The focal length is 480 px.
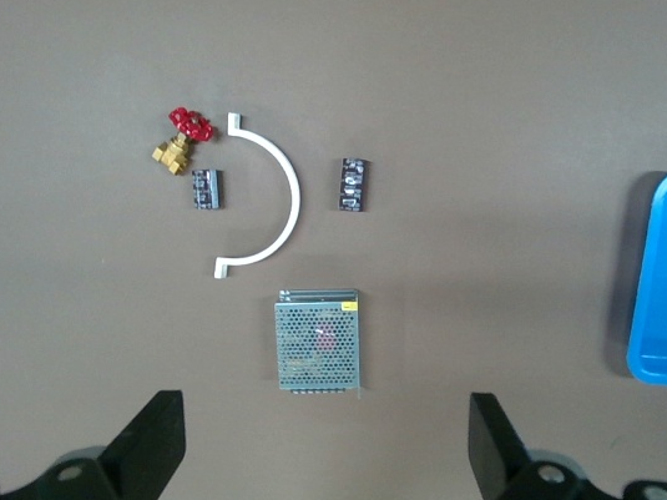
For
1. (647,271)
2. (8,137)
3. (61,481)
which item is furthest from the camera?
(8,137)

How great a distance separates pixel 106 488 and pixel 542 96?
0.59 m

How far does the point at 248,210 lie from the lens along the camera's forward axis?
602mm

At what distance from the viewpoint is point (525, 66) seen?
0.55 m

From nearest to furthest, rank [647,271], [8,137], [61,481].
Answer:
[61,481] → [647,271] → [8,137]

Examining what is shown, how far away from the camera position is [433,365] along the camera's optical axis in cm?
62.3

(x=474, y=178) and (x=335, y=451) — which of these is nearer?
(x=474, y=178)

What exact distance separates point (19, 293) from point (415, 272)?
20.02 inches

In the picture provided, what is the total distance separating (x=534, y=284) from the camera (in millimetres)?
598

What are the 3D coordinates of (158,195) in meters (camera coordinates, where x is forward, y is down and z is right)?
(0.605, -0.068, -0.215)

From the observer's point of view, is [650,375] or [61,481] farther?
[650,375]

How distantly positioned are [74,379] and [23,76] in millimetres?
386

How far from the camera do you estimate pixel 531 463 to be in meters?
0.12

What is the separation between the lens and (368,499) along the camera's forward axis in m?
0.66

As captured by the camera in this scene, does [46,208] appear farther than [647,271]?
Yes

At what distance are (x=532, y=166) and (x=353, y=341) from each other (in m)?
0.30

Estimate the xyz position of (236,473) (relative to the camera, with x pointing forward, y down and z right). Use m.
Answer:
(0.666, 0.301, -0.131)

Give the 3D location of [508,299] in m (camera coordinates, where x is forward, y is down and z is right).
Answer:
(0.603, 0.063, 0.221)

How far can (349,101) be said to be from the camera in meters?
0.57

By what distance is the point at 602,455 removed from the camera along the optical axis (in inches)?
24.91

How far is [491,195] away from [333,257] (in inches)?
8.26

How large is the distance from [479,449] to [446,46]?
0.52m

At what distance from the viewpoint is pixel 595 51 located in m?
0.55
